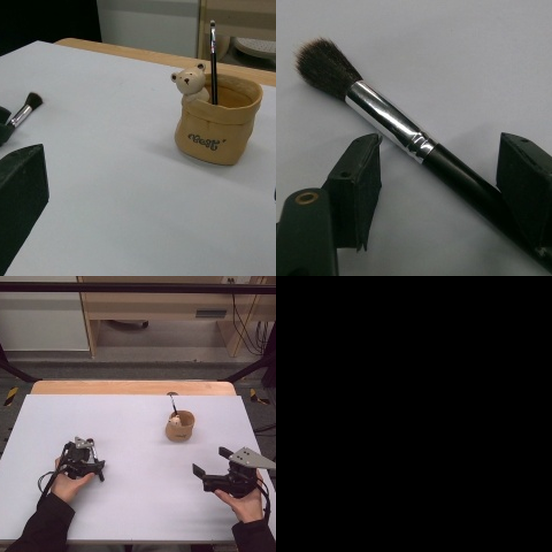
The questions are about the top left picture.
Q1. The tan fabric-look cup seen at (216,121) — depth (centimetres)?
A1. 23.7 cm

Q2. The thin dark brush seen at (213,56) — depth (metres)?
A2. 0.269 m

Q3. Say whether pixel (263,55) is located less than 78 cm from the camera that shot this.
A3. No

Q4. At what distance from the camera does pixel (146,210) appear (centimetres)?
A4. 23.8 cm

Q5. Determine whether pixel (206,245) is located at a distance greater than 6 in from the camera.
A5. Yes

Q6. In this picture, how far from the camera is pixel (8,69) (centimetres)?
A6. 53.6 cm

